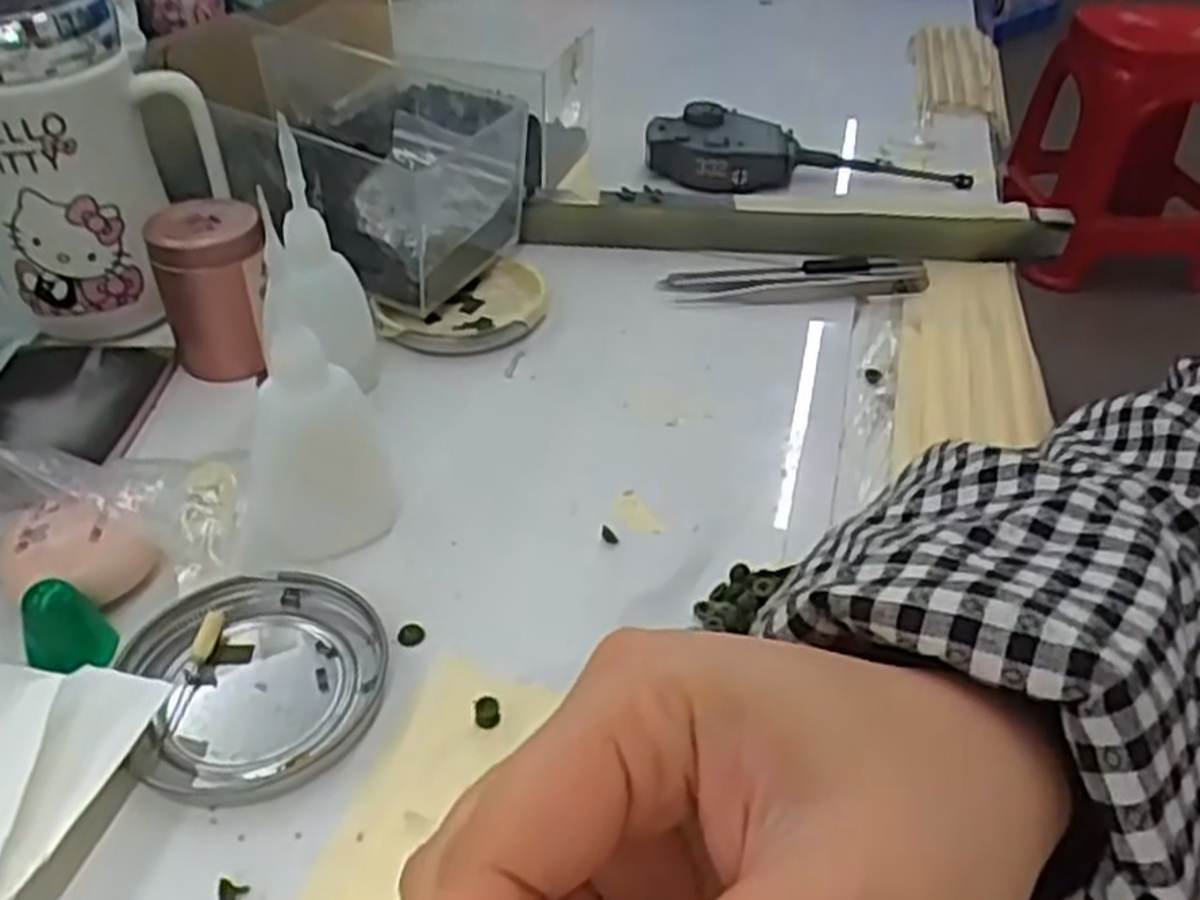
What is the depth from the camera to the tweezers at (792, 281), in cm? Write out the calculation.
Opposite edges: (657, 284), (926, 274)
True size across the view ≈ 13.4 cm
Size in the image = sqrt((926 - 657)^2 + (284 - 274)^2) = 269 px
Focal length ≈ 990 px
Depth = focal length * true size / size in the image = 990 * 13.4 / 269 = 49.3 cm
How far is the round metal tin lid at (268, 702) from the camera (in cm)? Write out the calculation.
Opposite edges: (113, 666), (388, 666)
True size across the view ≈ 8.3 cm
Size in the image = 388 - 113 = 275 px
Depth = focal length * true size / size in the image = 990 * 8.3 / 275 = 29.9 cm
